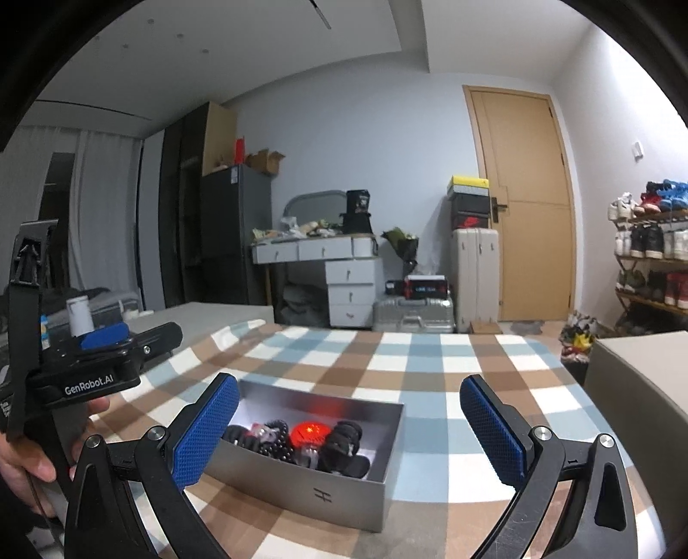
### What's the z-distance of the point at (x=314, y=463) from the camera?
approx. 19.0cm

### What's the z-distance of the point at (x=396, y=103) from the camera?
approx. 185.4cm

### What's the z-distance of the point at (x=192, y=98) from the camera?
approx. 177.2cm

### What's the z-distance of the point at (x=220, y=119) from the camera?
approx. 203.9cm

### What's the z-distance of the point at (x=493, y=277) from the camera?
approx. 148.9cm

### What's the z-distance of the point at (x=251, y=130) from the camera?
approx. 224.2cm

